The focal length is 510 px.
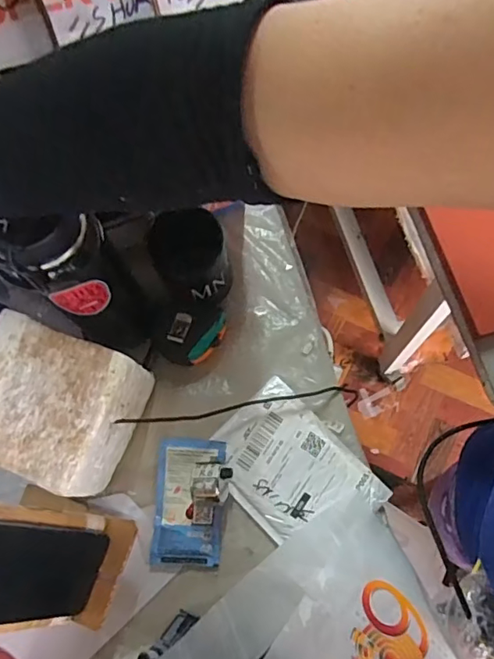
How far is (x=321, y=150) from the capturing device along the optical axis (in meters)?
0.230

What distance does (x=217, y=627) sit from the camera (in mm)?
453

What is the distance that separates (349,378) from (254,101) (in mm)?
1182

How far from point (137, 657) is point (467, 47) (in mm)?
593

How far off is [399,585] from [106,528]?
0.981 feet

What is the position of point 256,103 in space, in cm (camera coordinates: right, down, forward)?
(0.6, -9.8, 23.9)

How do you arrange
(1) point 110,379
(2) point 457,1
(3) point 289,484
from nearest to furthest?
(2) point 457,1, (1) point 110,379, (3) point 289,484

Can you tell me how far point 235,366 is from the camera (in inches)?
24.15

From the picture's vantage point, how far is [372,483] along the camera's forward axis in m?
0.548

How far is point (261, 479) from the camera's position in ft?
1.858

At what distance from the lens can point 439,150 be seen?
0.200m

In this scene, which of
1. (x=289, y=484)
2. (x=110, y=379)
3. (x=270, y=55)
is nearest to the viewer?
(x=270, y=55)

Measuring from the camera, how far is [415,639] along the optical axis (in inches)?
16.88

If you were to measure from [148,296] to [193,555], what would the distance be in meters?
0.290

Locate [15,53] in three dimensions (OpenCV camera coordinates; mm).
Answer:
(-174, -206, 432)

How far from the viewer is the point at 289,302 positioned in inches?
24.94

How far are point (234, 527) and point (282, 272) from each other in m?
0.309

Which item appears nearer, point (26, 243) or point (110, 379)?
point (26, 243)

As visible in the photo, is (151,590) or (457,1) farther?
(151,590)

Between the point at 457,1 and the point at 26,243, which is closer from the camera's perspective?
the point at 457,1

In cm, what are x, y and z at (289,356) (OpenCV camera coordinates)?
(5.4, 3.7, 61.1)

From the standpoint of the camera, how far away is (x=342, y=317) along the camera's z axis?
144.1cm

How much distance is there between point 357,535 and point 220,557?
0.155 meters
